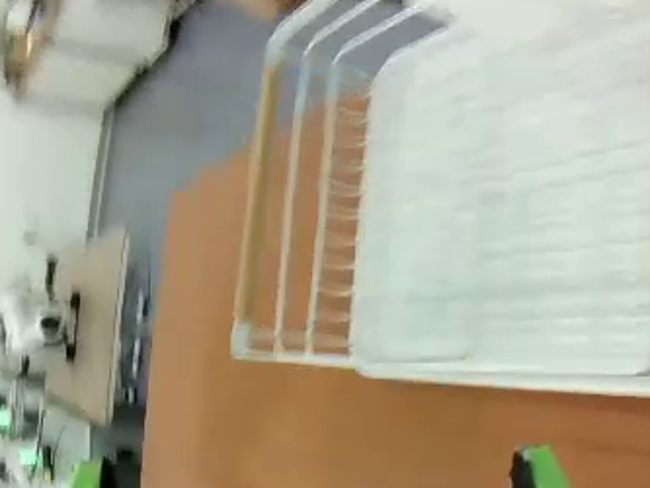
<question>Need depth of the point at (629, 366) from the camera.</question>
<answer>0.428 metres</answer>
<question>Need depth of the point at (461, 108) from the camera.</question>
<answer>0.625 metres</answer>
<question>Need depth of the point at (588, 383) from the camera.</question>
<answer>0.441 metres</answer>
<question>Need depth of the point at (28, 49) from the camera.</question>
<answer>4.419 metres</answer>
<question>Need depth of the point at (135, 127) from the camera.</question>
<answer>4.928 metres</answer>
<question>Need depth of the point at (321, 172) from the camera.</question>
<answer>0.832 metres</answer>
